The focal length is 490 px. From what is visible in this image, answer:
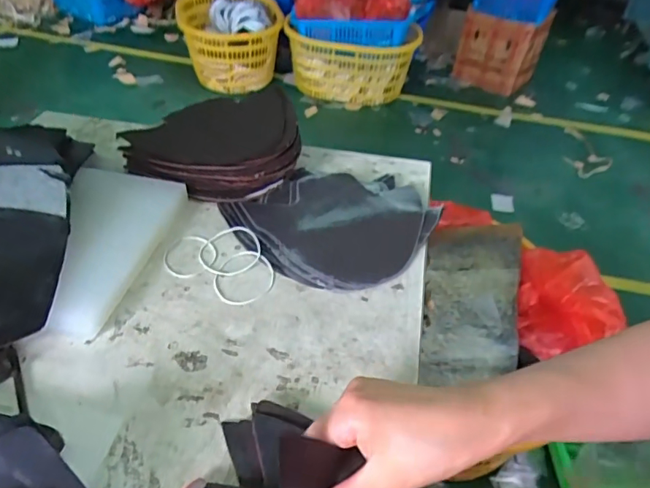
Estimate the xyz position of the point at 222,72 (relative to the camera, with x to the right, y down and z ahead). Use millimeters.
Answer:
(-497, -830, 2389)

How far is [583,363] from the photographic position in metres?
0.33

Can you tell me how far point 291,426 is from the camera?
1.153 feet

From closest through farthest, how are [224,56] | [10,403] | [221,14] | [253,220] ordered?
[10,403] < [253,220] < [224,56] < [221,14]

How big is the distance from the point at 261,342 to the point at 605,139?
2692 mm

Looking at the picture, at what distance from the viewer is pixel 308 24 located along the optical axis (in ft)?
7.28

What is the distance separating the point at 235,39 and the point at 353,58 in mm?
557

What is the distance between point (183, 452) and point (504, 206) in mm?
1818

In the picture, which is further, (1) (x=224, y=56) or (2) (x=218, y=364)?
(1) (x=224, y=56)

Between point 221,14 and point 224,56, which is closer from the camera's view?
point 224,56

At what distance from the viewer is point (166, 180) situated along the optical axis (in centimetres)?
55.0

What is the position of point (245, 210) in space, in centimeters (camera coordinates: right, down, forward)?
(-8.5, -3.6, 52.7)

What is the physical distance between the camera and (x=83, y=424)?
365mm

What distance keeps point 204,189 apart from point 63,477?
333 millimetres

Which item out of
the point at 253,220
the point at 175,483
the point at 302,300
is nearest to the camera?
the point at 175,483

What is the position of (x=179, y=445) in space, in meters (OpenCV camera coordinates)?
(-0.105, 0.146, 0.356)

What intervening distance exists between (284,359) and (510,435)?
0.612 ft

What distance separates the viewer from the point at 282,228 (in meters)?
0.51

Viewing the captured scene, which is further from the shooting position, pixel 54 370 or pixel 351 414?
pixel 54 370

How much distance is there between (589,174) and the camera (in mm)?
2299

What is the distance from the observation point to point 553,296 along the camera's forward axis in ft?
3.11

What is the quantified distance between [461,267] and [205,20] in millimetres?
2181

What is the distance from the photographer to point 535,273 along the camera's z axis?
99.1 centimetres
